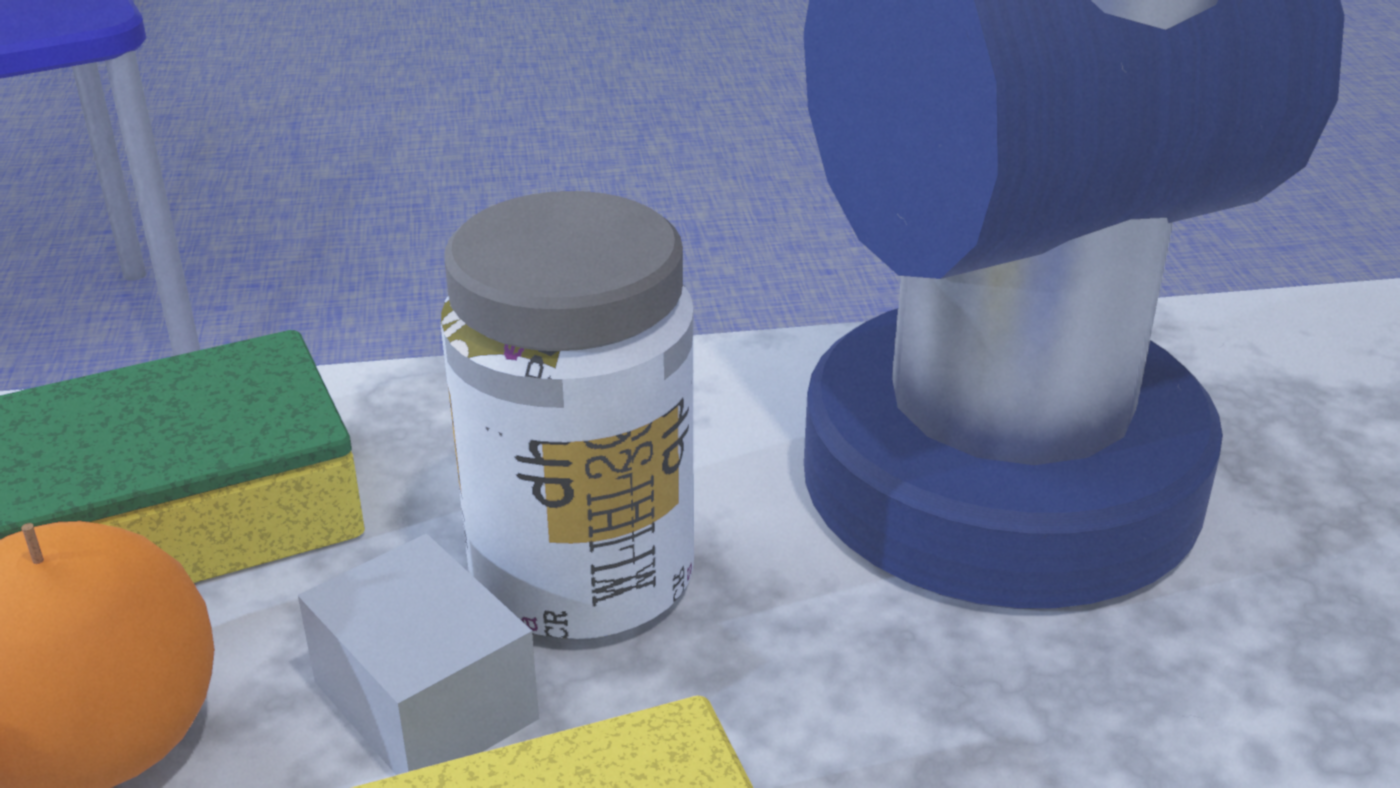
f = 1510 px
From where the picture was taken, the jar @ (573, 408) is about 0.368 m away.
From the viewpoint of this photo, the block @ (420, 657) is 0.369 m away.
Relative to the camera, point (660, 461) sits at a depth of 0.390 m.
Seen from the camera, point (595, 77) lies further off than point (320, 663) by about 2.074 m.
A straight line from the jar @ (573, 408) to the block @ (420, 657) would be 0.071 m long.
